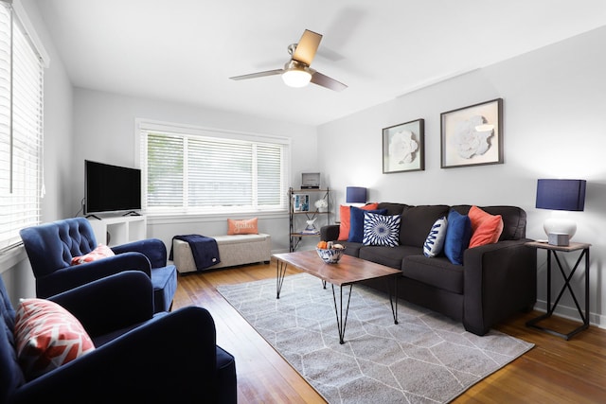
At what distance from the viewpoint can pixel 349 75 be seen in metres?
3.34

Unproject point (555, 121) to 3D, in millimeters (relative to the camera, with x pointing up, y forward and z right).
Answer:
(714, 2654, 2239)

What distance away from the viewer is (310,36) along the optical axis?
6.98 feet

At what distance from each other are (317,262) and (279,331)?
0.69m

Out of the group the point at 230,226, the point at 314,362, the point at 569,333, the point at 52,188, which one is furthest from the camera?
the point at 230,226

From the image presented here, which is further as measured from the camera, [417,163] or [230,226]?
[230,226]

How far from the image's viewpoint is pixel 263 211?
5.20 m

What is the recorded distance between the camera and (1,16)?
1.59 m

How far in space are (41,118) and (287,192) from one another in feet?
11.9

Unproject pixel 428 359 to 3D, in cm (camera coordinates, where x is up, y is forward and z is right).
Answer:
(-101, 192, 81)

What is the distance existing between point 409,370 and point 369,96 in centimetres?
339

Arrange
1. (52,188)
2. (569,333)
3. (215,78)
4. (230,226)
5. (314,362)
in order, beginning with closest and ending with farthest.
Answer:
(314,362)
(569,333)
(52,188)
(215,78)
(230,226)

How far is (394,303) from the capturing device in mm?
2930

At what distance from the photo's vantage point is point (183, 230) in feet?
14.7

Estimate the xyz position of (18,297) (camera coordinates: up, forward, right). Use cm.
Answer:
(-60, 187, -178)

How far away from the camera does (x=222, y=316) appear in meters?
2.67

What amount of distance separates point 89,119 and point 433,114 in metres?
4.32

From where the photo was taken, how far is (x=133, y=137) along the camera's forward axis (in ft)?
13.4

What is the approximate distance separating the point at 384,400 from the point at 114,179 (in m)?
3.56

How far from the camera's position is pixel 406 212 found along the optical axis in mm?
3613

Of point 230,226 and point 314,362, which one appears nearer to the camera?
point 314,362

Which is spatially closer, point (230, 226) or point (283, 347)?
point (283, 347)

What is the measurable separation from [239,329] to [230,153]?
320cm
